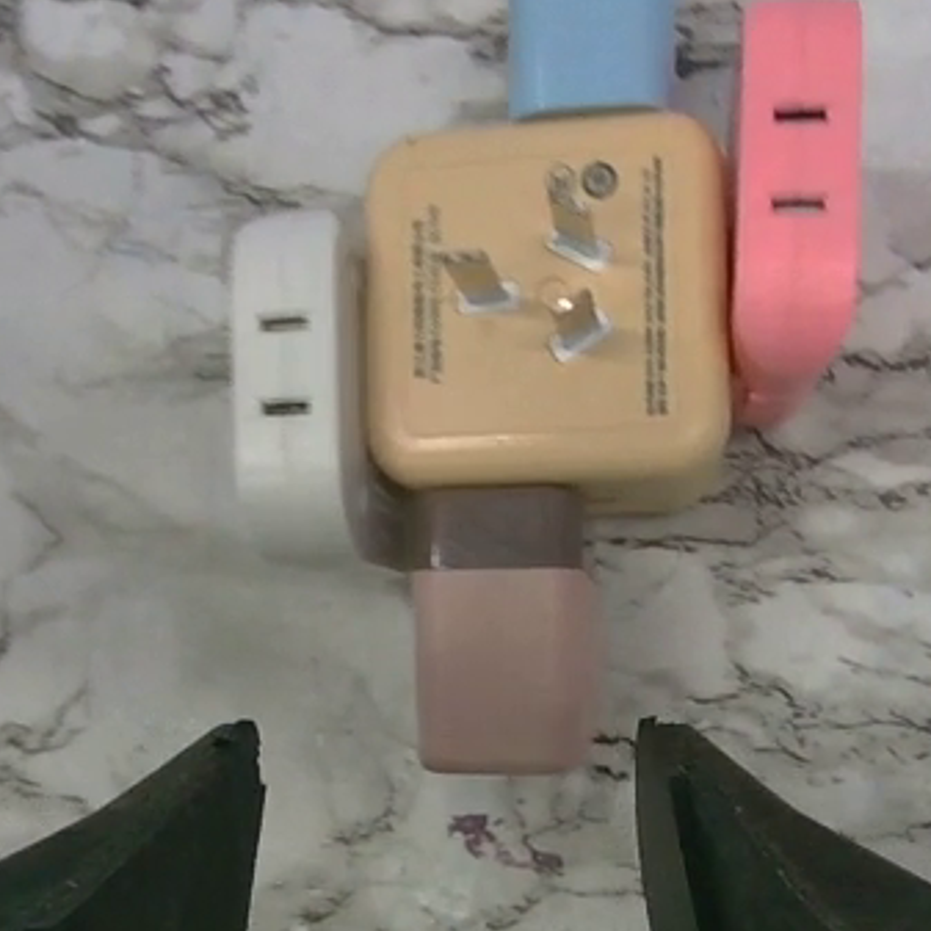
(1) Suppose someone mistakenly exchanged the positions of the white adapter located at (288, 354) and the pink adapter located at (799, 189). Would the pink adapter located at (799, 189) end up on the right or left of the white adapter located at (288, 354) from this camera's view?
Solution: Left
(2) Sweeping your eyes across this photo in one direction, from which side, left or right, should you start so that the mauve block located at (501, 647) is seen before the white adapter located at (288, 354)?
Solution: Right
(3) From the camera's view, to catch the pink adapter located at (799, 189) before it topples sideways into the blue charger, put the support on its left or right side?
Solution: Left
